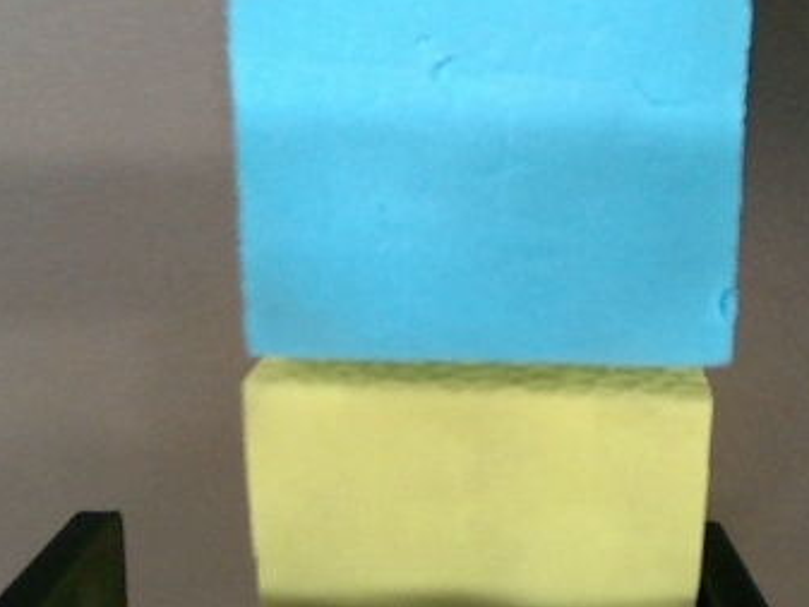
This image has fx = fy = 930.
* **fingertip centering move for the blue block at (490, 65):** 0.6 inches right; 3.3 inches up
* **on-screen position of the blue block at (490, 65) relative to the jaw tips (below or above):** above
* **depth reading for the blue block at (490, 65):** 4.1 inches
